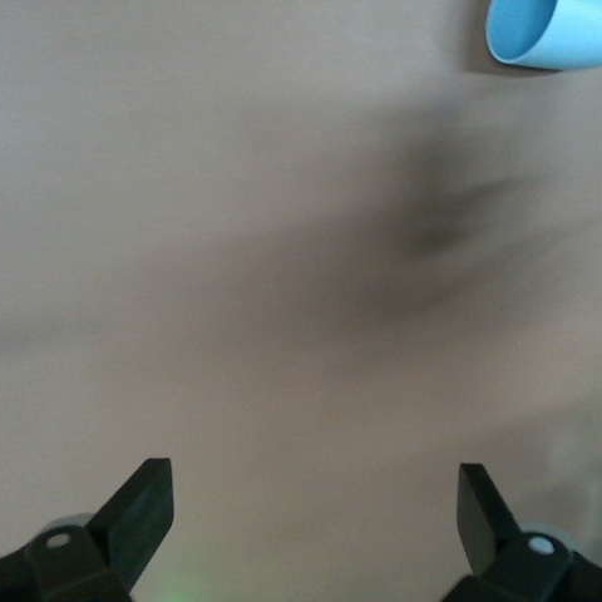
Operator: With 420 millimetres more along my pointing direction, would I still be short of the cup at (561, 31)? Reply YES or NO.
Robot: NO
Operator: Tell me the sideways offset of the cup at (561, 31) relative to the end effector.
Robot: Estimate: 7.1 inches right.
